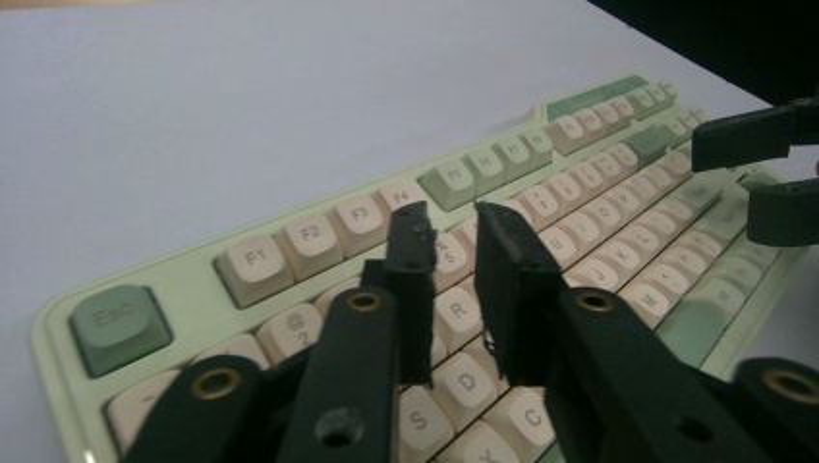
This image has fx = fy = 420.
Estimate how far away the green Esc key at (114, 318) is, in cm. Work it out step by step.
Physical size ≈ 1.9 cm
Edges: (101, 291), (133, 359)
Size in pixels = √((133 − 101)² + (359 − 291)²) = 75 px
Depth = focal length × physical size / size in pixels = 420 × 1.9 / 75 = 10.6 cm
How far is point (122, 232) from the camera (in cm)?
16.4
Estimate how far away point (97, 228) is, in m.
0.162
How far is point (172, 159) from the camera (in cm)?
19.4
